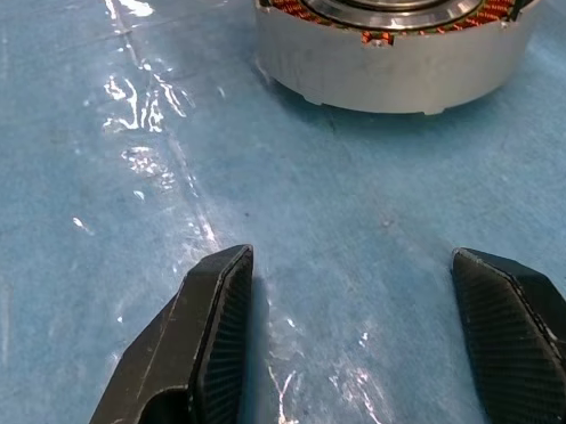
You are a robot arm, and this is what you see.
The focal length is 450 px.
So how far is the housing at (x=398, y=26) from point (x=509, y=417)? I need it in centimeters.
About 9.9 cm.
Which one is deeper in the image, point (x=283, y=352) or the housing at (x=398, y=26)?
The housing at (x=398, y=26).
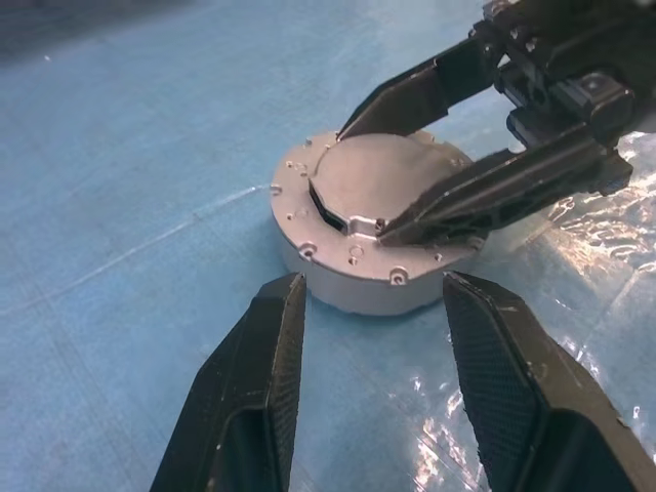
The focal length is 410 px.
So how far is point (x=617, y=83) from the housing at (x=338, y=282)? I need it in centimeters.
About 10.7 cm.
Which one is deeper in the image, point (x=443, y=435) or point (x=617, y=83)?
Point (x=443, y=435).
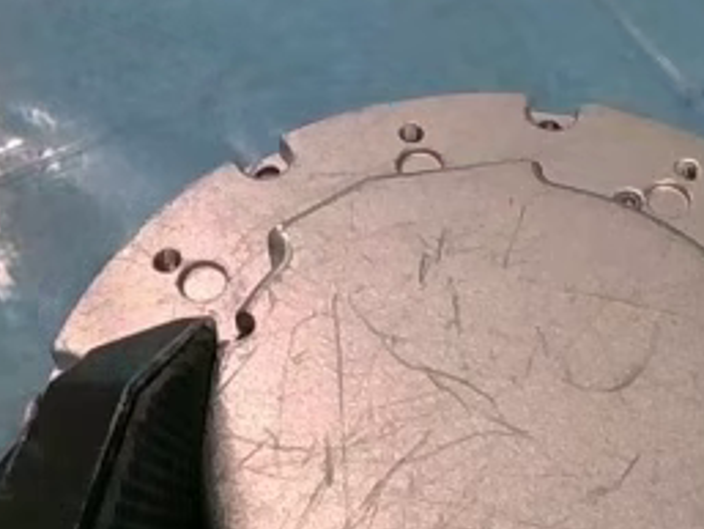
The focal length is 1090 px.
So how far is point (x=53, y=28) from the lid at (x=516, y=472)? I need it in centimeters.
About 14.9 cm.
Which one is deeper in the image, the lid at (x=516, y=472) or point (x=245, y=185)?
Point (x=245, y=185).
